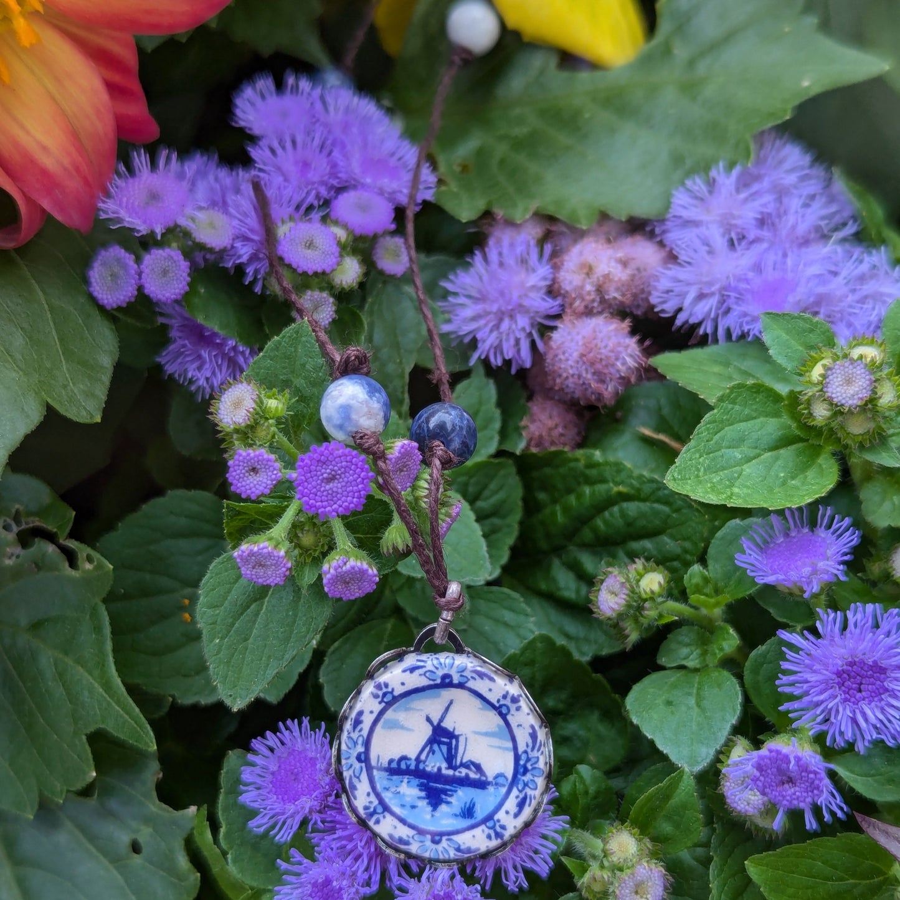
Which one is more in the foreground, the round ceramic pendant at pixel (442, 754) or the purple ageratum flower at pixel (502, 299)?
the round ceramic pendant
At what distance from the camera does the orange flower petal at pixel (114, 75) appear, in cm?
about 16.5 centimeters
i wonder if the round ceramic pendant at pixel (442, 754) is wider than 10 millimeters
yep
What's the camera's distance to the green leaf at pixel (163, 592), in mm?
about 179 millimeters
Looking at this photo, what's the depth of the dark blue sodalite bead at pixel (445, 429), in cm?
about 15.2 centimeters
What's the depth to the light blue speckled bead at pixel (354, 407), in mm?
about 145 millimeters
